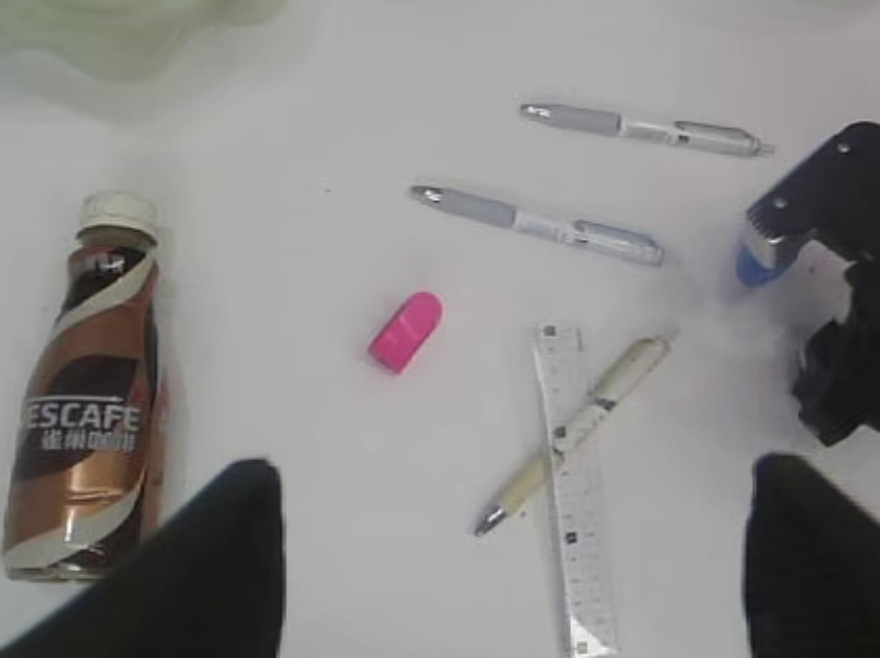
Operator: Going by the picture, should the ruler @ (580,502) be shifted right or left to make it less off-centre?
a: right
b: left
Robot: b
Operator: If the picture stays fixed, which way must the frame move to put the ruler @ (580,502) in the centre, right or left?
a: right
b: left
Robot: a
